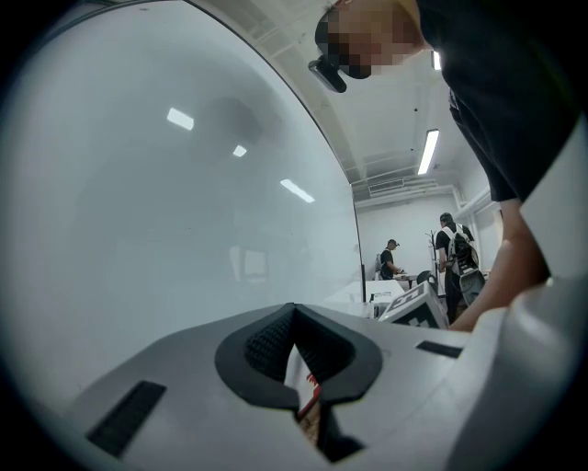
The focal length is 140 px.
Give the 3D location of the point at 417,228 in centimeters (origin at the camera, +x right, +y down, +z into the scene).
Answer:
(328.8, -17.7, 296.8)

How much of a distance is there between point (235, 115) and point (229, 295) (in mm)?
240

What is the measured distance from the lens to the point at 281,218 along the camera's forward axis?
22.0cm

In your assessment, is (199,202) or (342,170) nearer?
(199,202)

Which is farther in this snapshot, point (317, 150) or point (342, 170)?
point (342, 170)

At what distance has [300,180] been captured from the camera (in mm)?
296

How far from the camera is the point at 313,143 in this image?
41.6cm

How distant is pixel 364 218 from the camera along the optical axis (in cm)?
388.9

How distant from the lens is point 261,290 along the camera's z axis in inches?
6.55

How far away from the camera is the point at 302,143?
1.106 ft

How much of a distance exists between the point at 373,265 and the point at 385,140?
10.059ft

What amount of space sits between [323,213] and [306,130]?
28.0 cm

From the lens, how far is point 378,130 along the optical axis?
2030 mm

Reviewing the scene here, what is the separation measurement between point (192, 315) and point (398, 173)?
4.429 m

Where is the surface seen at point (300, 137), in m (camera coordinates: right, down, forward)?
(0.019, -0.269, 0.335)

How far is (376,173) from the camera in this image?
326.2 cm

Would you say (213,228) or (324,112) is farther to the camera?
(324,112)
